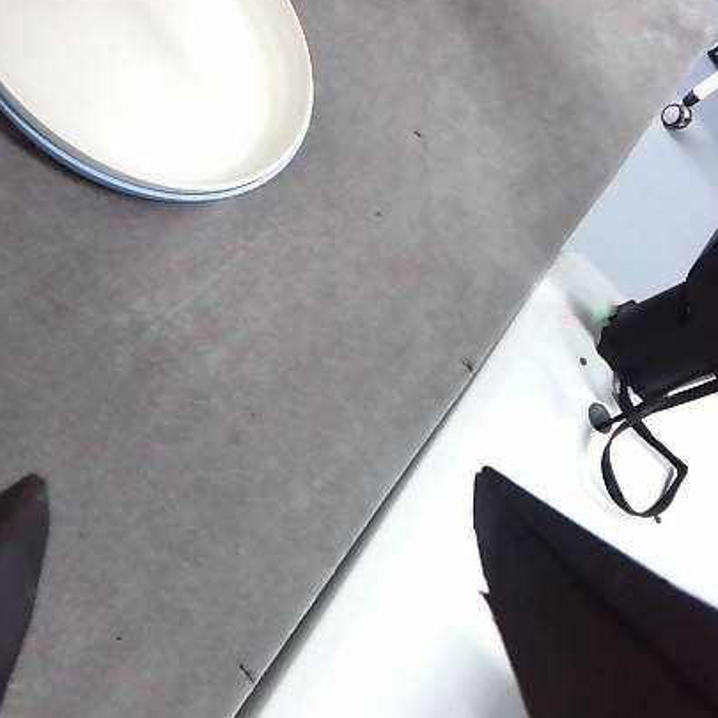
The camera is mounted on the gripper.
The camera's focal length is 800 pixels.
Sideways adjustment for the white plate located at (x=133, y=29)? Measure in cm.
7.4 centimetres left.
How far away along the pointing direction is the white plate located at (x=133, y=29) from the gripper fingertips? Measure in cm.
About 37.2 centimetres.
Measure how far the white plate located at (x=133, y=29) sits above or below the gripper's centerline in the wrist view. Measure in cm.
I'd say 5.5 centimetres up.
